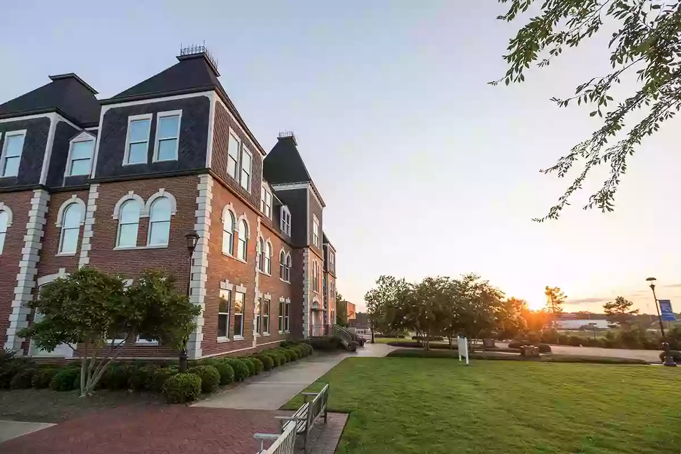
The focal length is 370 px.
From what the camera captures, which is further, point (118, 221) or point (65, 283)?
point (118, 221)

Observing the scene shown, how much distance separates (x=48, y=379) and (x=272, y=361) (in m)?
8.10

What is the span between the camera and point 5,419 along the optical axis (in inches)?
348

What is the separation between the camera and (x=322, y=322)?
32938 millimetres

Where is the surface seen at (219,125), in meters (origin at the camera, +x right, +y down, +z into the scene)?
(-5.10, -4.29, 15.59)

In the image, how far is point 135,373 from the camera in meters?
11.4

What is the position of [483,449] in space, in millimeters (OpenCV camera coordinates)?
(2590, 4032, 6719)

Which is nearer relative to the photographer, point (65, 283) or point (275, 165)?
point (65, 283)

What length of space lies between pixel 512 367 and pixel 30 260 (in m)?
23.1

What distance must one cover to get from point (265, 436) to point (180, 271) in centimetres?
1052

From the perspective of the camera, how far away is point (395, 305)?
2692cm

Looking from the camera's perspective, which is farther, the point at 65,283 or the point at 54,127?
the point at 54,127

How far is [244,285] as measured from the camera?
17.7m

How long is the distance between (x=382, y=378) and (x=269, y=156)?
22.9 metres

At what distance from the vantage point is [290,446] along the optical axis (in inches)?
182

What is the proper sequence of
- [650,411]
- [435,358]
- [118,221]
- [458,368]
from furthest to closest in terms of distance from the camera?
1. [435,358]
2. [458,368]
3. [118,221]
4. [650,411]

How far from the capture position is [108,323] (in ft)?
33.1

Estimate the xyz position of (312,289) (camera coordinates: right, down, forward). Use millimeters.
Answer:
(-2227, 5073, 29953)

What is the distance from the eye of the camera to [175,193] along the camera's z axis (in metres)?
14.4

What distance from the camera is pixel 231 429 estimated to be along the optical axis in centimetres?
800

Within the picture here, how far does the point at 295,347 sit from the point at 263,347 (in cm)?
268

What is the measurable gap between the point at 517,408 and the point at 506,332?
27.4m

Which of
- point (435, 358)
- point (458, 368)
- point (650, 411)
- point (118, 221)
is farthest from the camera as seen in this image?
point (435, 358)
